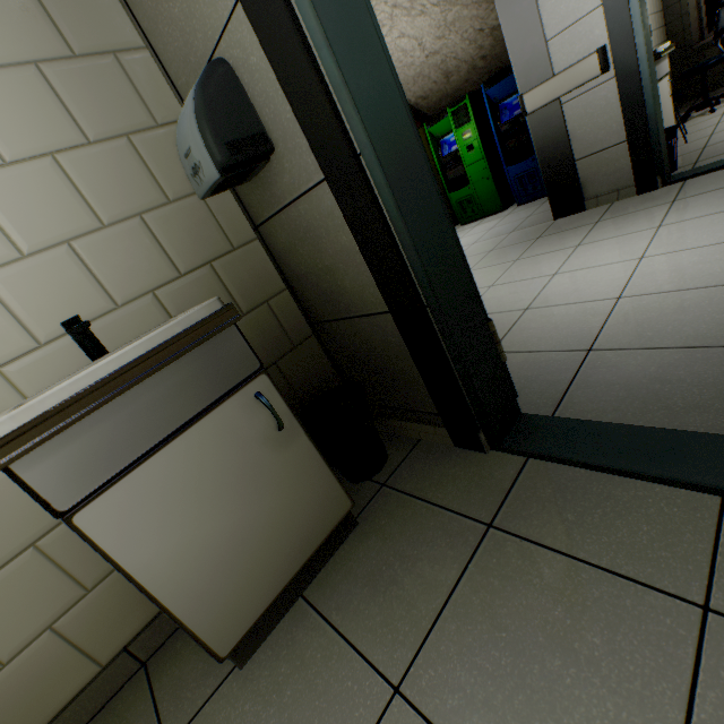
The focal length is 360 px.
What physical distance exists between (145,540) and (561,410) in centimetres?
145

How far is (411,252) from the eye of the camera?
1107 millimetres

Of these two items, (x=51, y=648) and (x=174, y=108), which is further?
(x=174, y=108)

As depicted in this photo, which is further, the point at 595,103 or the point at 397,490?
the point at 595,103

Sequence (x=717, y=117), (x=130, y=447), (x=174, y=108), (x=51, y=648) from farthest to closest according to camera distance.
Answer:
(x=717, y=117) → (x=174, y=108) → (x=51, y=648) → (x=130, y=447)

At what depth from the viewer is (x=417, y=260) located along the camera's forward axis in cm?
111

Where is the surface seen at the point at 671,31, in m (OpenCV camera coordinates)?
(4.89, -5.23, 5.72)

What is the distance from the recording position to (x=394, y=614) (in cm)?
104

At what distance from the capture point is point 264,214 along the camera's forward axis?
1.49 m

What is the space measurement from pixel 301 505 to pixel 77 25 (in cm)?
178

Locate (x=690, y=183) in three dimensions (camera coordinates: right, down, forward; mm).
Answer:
(2574, -1396, 2836)

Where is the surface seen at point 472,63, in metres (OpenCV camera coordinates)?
(1.57, -4.24, 5.14)

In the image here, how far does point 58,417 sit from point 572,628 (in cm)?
123

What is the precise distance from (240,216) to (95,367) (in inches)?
38.2

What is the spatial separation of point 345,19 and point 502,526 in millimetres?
1480

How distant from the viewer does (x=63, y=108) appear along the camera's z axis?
47.0 inches

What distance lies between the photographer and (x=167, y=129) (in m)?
1.39

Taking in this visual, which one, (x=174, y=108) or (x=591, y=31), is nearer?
(x=174, y=108)

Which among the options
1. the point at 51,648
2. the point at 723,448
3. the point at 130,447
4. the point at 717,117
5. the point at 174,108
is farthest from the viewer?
the point at 717,117

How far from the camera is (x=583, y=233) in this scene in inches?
118

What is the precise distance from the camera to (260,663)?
1.11m

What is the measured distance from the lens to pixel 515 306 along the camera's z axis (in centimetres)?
243

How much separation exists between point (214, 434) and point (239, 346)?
26 centimetres
